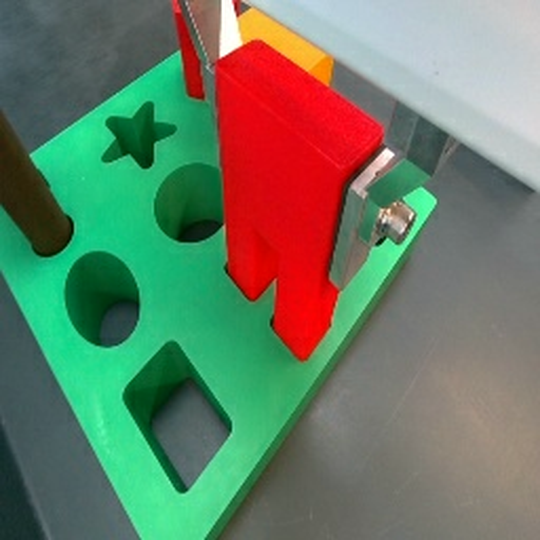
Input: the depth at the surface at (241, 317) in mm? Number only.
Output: 191
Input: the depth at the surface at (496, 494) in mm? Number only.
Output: 200
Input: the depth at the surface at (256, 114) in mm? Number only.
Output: 120
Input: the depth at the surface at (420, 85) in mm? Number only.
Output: 66
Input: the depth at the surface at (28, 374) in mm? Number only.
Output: 229
